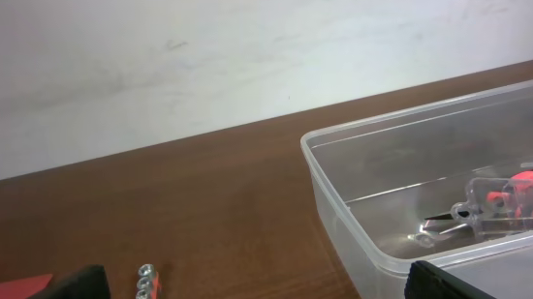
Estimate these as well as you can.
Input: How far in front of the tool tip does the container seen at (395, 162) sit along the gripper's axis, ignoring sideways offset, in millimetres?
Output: 251
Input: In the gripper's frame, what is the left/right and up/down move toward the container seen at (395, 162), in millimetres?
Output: right by 154; down by 78
